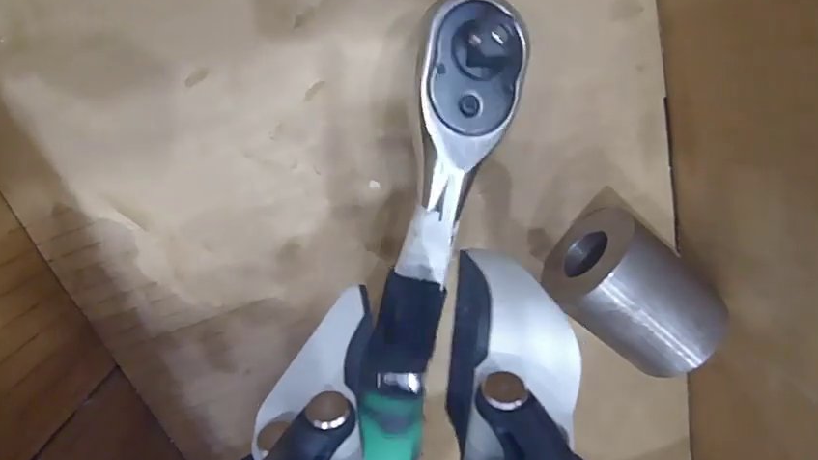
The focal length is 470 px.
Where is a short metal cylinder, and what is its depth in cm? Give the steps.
Location: (635, 300)
Opposite edges: (566, 231), (708, 357)
Span in pixels = √((708 − 566)² + (357 − 231)²) = 190 px
Actual span ≈ 6.5 cm
Depth = focal length × actual span ÷ span in pixels = 470 × 6.5 ÷ 190 = 16.1 cm
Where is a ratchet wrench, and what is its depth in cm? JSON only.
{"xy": [472, 75], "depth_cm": 12.3}
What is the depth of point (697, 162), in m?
0.152
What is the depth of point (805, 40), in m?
0.098
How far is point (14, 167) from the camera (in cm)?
15.1
